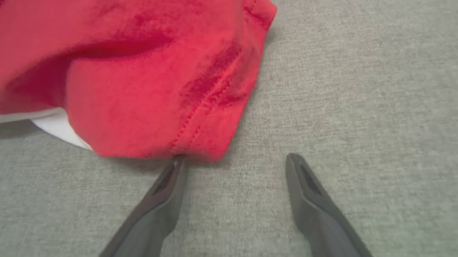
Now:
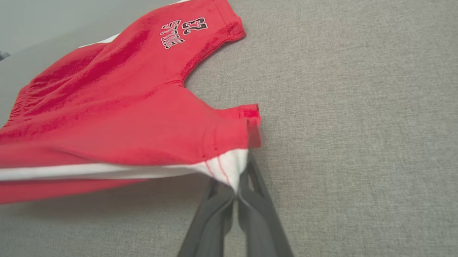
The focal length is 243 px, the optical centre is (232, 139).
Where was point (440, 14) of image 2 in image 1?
out of view
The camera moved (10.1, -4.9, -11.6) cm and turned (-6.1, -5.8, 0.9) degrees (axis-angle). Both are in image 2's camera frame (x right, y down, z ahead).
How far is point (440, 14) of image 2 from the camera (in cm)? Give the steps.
In image 1: out of view, so can't triangulate
Depth: about 20.9 cm
